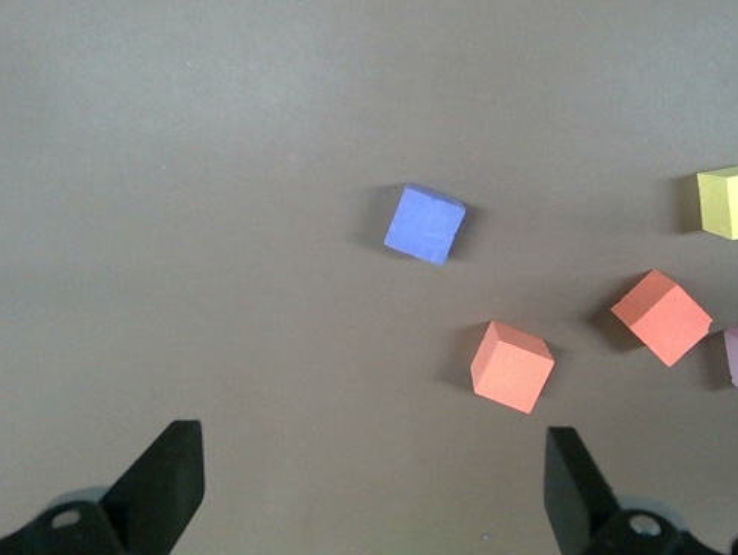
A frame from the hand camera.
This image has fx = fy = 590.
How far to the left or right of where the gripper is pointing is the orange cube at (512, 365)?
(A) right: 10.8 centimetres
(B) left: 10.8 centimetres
A
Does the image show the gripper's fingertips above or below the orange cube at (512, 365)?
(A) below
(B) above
A
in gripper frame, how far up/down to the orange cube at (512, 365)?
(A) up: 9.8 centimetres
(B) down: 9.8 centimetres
B
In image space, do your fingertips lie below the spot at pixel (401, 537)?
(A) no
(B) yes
A
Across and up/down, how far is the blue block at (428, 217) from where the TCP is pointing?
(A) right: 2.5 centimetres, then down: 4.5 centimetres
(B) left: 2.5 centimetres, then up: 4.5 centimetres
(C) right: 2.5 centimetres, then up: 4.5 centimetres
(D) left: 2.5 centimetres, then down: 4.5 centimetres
C
